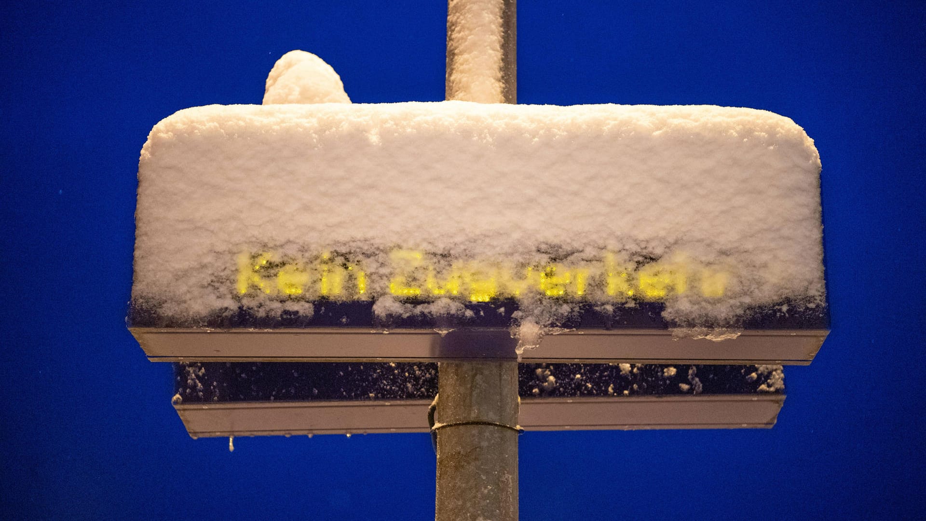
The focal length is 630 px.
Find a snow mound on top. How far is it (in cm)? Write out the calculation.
Position in the image: (303, 81)
Endpoints: (266, 78), (343, 84)
Apparent span = √((343 - 266)² + (84 - 78)²) = 77 px
Real span ≈ 14.5 cm
Distance = focal length · real span / apparent span = 630 · 14.5 / 77 = 118.6 cm
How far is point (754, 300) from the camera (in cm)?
98.3
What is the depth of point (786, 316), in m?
0.981
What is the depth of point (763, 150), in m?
1.003
